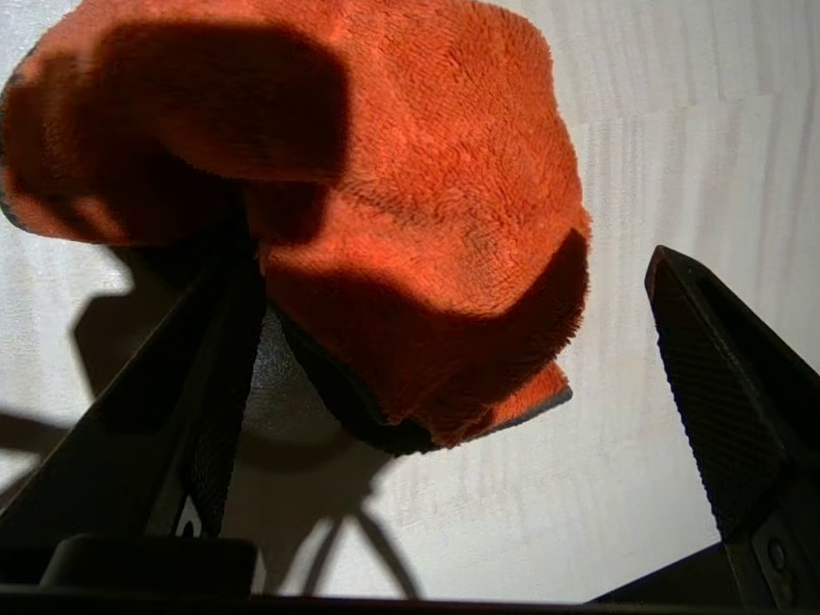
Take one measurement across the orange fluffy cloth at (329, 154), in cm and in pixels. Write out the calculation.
Actual size ~ 13.3 cm
Edge pixels: (70, 12), (585, 295)
Size in the image = sqrt((585 - 70)**2 + (295 - 12)**2) = 588 px
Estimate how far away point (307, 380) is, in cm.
20.0
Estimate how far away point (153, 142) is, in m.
0.132
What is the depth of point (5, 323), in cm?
16.4
